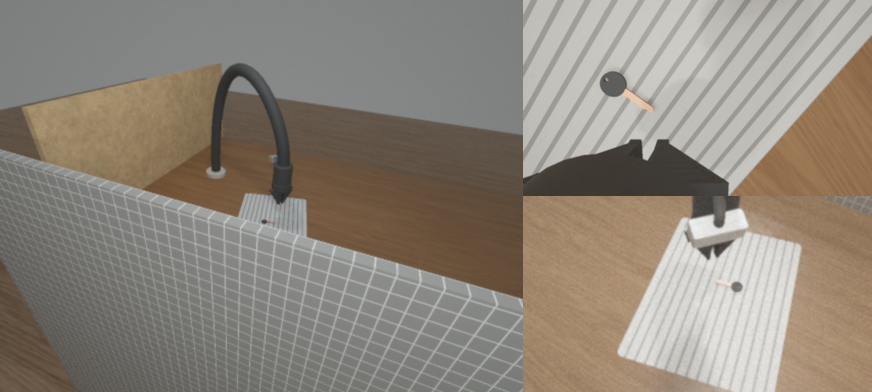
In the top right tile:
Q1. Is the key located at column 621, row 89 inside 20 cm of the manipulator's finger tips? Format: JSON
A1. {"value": true}

